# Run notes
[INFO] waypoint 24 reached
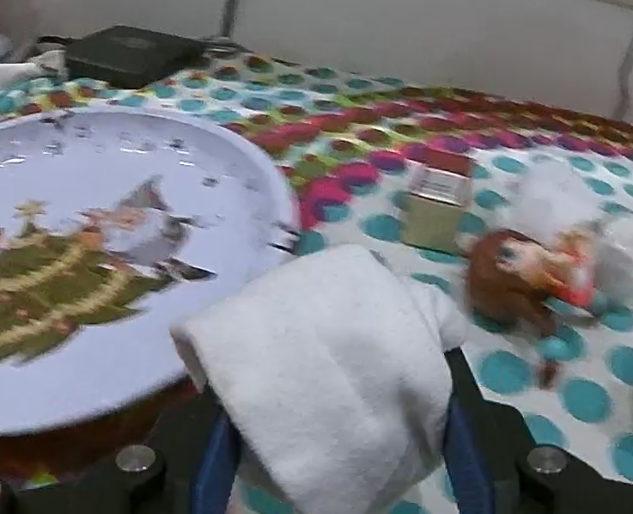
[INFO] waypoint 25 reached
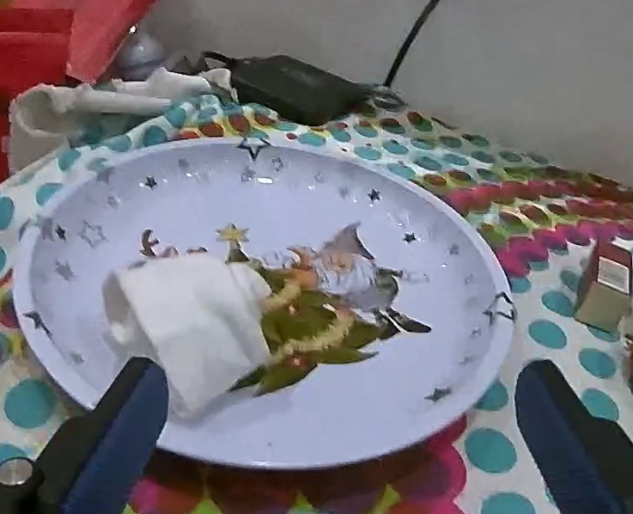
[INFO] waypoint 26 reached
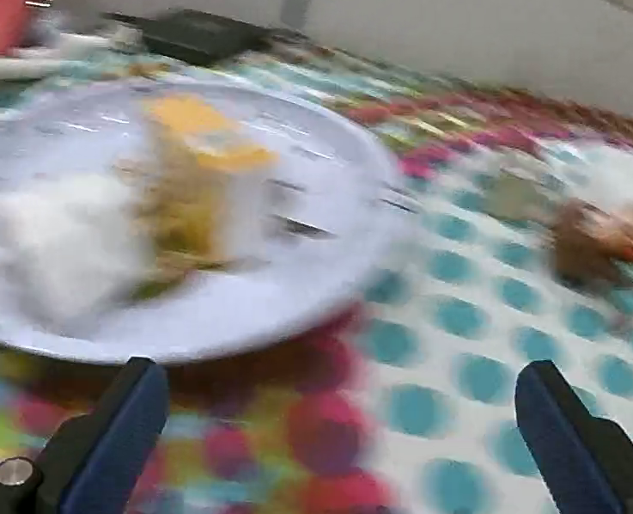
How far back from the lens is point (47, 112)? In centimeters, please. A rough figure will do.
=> roughly 31 centimeters
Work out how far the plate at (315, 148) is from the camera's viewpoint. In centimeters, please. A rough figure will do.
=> roughly 33 centimeters
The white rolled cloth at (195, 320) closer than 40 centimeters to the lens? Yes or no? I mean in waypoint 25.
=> yes
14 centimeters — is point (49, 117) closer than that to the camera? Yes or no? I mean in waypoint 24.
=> no
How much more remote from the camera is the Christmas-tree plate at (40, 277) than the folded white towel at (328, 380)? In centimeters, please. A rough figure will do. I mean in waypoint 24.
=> roughly 13 centimeters
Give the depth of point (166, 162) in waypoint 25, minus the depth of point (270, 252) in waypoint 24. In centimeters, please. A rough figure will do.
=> 12 centimeters
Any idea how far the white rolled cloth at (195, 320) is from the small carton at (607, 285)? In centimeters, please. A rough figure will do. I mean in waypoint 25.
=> roughly 23 centimeters
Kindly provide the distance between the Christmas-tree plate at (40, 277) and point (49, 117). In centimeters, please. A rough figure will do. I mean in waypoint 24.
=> roughly 14 centimeters
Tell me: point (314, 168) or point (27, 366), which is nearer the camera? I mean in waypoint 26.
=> point (27, 366)
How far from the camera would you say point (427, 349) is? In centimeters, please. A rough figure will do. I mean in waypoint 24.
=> roughly 11 centimeters
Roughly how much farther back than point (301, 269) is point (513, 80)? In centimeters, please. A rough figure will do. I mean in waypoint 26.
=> roughly 25 centimeters
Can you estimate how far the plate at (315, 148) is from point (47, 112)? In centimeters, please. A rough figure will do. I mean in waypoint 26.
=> roughly 18 centimeters
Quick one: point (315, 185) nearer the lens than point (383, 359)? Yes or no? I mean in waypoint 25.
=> no
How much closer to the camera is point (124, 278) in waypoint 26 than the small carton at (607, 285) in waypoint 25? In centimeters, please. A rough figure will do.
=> 7 centimeters
